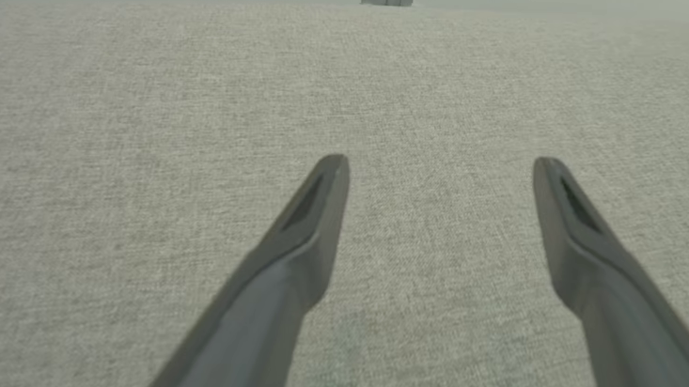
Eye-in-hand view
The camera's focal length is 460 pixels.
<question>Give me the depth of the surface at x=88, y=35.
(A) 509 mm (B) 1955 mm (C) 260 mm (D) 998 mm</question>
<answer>C</answer>
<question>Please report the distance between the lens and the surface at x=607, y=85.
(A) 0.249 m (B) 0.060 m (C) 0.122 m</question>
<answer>A</answer>
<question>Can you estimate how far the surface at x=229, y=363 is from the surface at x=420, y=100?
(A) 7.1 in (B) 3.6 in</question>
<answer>A</answer>
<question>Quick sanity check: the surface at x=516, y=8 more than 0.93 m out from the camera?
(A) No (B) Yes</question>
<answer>A</answer>
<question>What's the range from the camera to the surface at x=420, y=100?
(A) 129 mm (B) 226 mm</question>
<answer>B</answer>
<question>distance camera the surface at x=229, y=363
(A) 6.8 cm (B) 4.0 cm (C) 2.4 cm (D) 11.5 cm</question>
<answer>A</answer>
